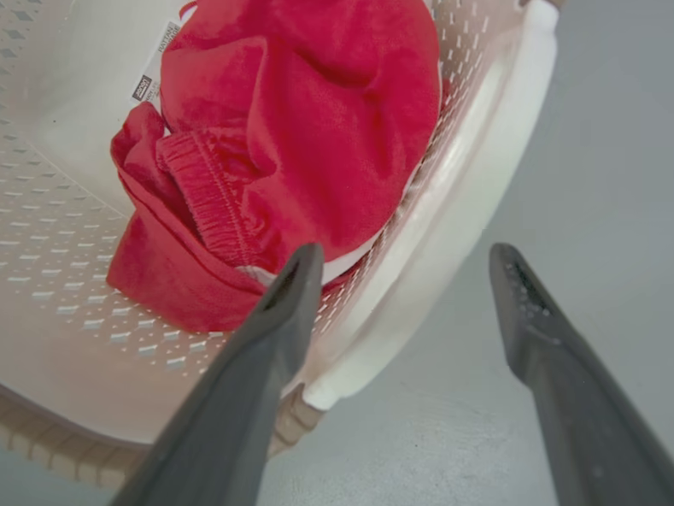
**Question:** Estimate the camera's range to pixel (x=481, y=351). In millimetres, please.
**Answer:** Roughly 273 millimetres

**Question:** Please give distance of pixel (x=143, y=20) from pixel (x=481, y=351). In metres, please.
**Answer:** Roughly 0.32 metres

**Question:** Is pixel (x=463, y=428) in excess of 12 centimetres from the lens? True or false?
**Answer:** True

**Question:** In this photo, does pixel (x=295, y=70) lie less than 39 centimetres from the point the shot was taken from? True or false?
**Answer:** True

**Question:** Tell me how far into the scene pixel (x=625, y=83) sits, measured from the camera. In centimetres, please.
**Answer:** Roughly 24 centimetres

